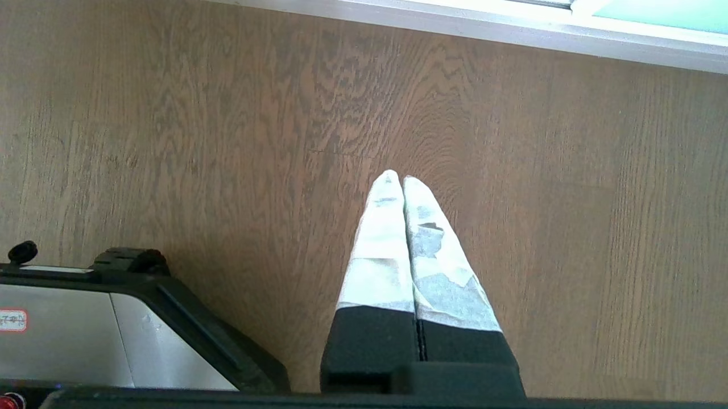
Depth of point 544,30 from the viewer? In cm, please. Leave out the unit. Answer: 56.7
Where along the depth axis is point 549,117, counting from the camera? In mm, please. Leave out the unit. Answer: 613
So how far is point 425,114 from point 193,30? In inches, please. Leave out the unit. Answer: 15.9
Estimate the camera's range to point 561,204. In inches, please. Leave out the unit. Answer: 24.5
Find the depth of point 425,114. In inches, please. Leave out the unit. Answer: 23.9
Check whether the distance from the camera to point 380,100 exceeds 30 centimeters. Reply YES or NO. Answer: YES
